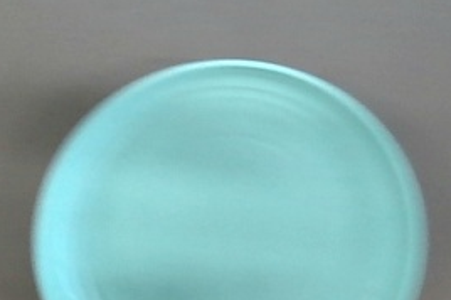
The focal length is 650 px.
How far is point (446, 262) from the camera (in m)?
0.363
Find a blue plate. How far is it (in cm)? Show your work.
Position in the image: (228, 228)
Endpoints: (32, 243), (424, 243)
Span in pixels = 424 - 32 = 392 px
Actual span ≈ 20.0 cm
Depth = focal length × actual span / span in pixels = 650 × 20.0 / 392 = 33.2 cm
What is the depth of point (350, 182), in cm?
34.5
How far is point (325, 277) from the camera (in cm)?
36.2
